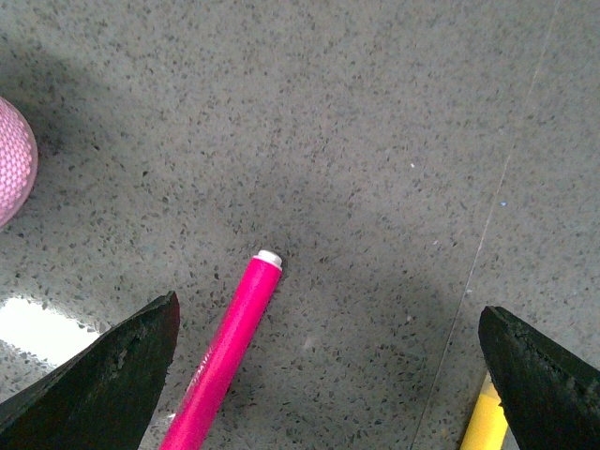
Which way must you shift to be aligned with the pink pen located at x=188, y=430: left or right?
left

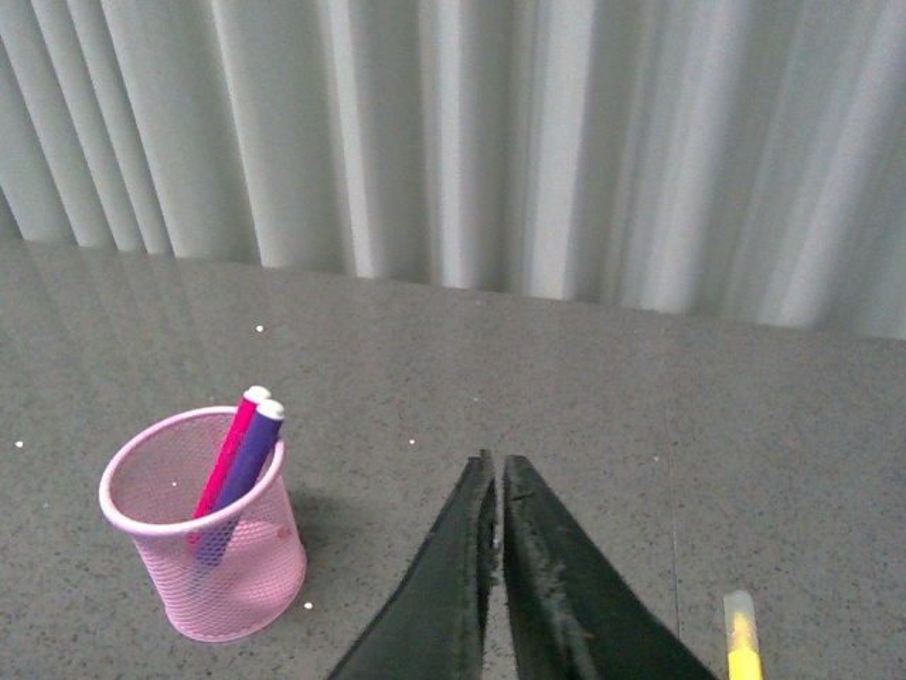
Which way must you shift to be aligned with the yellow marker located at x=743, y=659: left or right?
right

